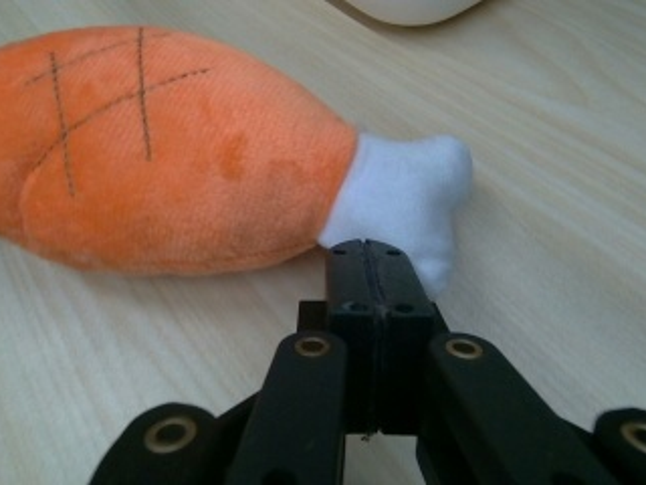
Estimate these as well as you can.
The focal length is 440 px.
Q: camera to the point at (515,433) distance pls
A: About 5.2 cm
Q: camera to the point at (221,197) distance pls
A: About 10.9 cm
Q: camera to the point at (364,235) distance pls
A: About 10.2 cm
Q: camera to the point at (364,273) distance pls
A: About 8.7 cm
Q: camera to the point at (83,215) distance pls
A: About 10.8 cm
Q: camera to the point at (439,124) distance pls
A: About 16.0 cm
